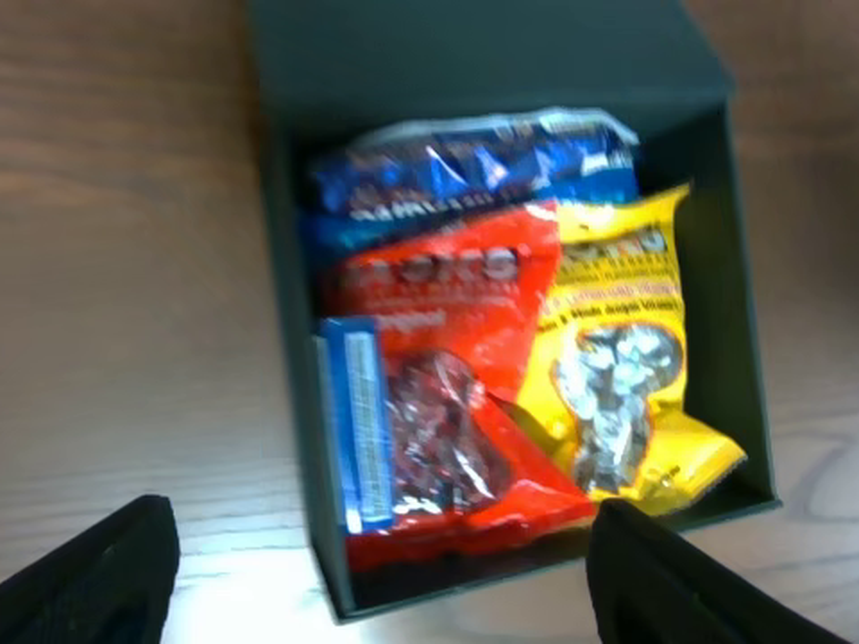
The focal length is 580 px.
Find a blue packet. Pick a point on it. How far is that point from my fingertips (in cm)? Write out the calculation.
Where the fingertips would meet: at (372, 528), depth ≈ 9.5 cm
Blue packet: at (351, 372), depth ≈ 20.4 cm
Ahead = object depth − fingertip depth = 20.4 − 9.5 = 10.9 cm
Right of the fingertips ≈ -0.8 cm
Down from the fingertips ≈ -1.6 cm
Straight-line distance = √(ahead² + right² + down²) = √(10.9² + (-0.8)² + (-1.6)²) = 11.0 cm
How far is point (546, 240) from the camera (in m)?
0.25
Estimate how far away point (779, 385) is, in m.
0.35
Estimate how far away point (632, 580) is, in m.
0.08
